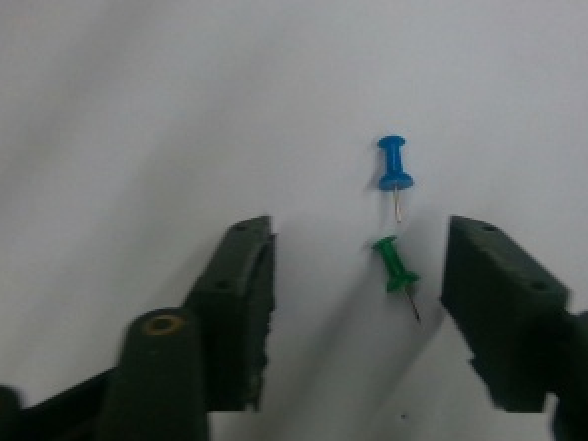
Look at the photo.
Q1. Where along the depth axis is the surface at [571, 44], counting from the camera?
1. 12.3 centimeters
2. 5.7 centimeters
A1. 1.

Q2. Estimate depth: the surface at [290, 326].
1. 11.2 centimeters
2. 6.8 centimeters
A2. 1.

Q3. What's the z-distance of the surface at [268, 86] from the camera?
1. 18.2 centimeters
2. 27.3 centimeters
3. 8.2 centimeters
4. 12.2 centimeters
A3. 4.

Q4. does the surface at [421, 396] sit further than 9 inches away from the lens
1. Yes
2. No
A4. 2.

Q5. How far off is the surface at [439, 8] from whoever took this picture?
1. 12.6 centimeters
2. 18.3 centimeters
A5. 1.

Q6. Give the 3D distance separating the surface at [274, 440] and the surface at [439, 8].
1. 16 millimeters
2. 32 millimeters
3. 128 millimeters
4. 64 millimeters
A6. 3.

